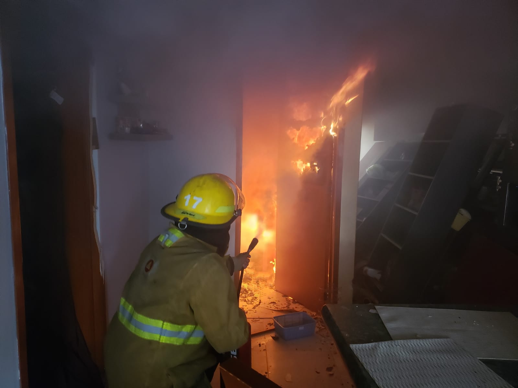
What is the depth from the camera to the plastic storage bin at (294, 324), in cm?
279.1
